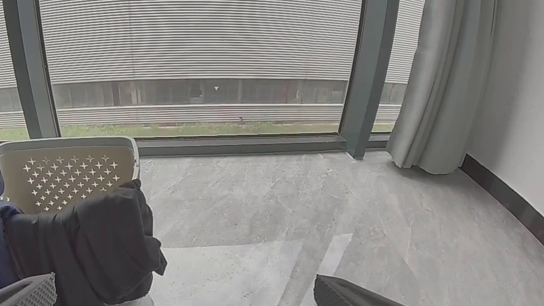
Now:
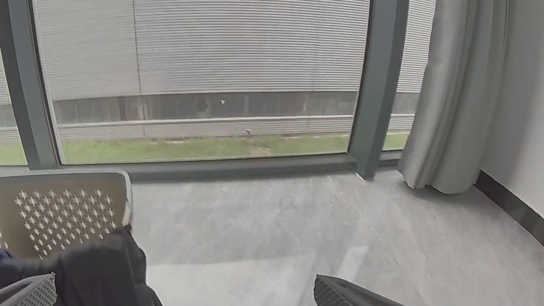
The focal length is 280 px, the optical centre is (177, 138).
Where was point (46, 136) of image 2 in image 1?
[48, 113]
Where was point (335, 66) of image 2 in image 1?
[327, 53]
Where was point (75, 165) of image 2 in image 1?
[77, 138]
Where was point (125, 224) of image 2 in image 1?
[135, 179]
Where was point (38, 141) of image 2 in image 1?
[41, 118]
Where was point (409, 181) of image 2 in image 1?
[397, 161]
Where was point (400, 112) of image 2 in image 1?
[388, 102]
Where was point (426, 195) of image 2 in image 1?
[413, 174]
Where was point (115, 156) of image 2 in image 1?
[115, 133]
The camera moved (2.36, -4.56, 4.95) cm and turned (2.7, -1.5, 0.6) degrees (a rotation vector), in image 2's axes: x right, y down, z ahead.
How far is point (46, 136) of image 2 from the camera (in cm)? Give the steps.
Match in image 1: (48, 113)
Lens distortion: too large to triangulate
Estimated depth ≈ 118.7 cm
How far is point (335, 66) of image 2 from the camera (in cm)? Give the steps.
Match in image 1: (327, 53)
Lens distortion: too large to triangulate
Estimated depth ≈ 112.5 cm
